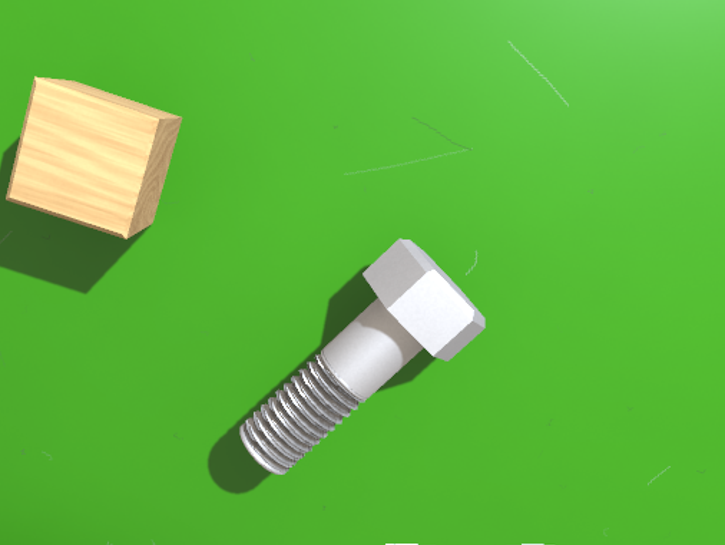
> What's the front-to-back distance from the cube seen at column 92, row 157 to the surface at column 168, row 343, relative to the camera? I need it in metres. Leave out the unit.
0.043
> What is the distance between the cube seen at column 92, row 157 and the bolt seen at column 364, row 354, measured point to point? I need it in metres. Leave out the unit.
0.088
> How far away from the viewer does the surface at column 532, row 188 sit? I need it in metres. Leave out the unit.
0.238
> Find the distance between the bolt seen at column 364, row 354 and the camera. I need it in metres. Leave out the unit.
0.221
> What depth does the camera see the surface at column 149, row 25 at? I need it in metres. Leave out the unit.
0.226
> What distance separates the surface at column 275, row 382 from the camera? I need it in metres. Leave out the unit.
0.248
